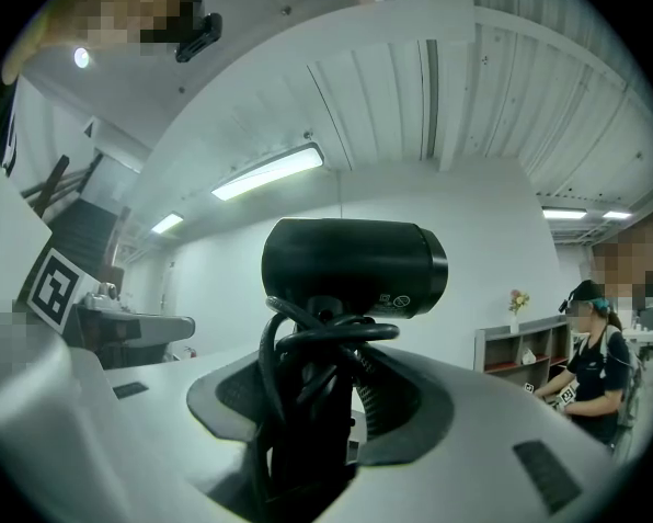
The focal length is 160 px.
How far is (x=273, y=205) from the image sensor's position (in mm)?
1872

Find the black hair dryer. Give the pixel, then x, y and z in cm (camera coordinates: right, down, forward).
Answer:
(354, 264), at (1.8, 0.2, 10.3)

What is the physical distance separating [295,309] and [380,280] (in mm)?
56

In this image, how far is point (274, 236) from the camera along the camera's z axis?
112 mm

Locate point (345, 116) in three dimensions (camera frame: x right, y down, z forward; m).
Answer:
(0.159, -1.139, 1.048)

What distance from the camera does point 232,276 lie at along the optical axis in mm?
1826

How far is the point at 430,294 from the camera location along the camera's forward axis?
0.10 metres

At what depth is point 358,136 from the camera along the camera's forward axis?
1.22m

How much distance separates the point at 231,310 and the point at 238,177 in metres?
1.43

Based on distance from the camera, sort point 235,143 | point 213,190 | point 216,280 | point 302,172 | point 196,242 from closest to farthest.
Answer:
point 235,143 < point 213,190 < point 302,172 < point 216,280 < point 196,242

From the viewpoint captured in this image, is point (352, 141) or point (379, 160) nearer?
point (352, 141)

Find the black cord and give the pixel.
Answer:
(298, 336)

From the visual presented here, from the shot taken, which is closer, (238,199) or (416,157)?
(416,157)

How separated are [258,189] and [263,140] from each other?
0.73 metres

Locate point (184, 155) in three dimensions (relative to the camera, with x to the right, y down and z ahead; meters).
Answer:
(-1.443, -1.085, 1.177)

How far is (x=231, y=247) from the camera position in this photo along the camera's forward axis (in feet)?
6.44

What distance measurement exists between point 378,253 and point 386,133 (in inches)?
62.92

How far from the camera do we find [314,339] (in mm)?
79

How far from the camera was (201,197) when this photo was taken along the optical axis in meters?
1.88
